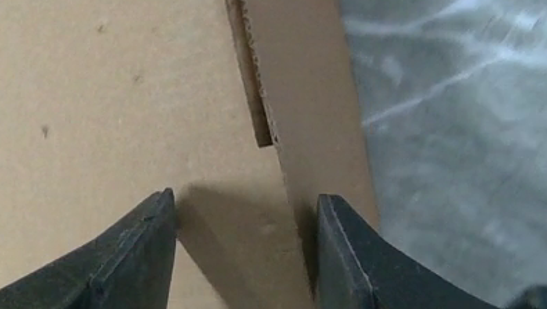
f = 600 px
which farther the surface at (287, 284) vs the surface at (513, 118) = surface at (513, 118)
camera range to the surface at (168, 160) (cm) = 14.6
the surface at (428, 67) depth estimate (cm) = 18.4
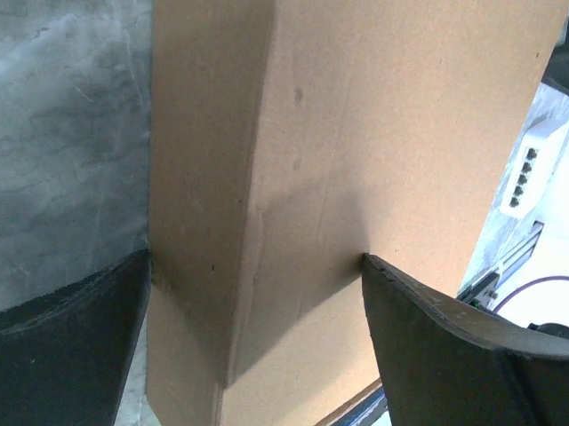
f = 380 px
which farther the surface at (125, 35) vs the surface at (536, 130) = surface at (536, 130)
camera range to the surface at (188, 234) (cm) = 12.4
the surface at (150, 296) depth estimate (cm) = 15.6
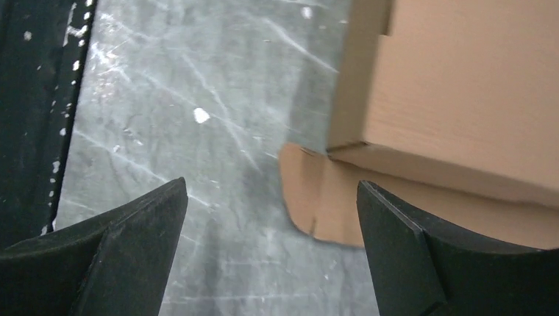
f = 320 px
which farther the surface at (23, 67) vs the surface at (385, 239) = surface at (23, 67)
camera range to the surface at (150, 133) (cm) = 20.1
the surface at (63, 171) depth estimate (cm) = 18.9
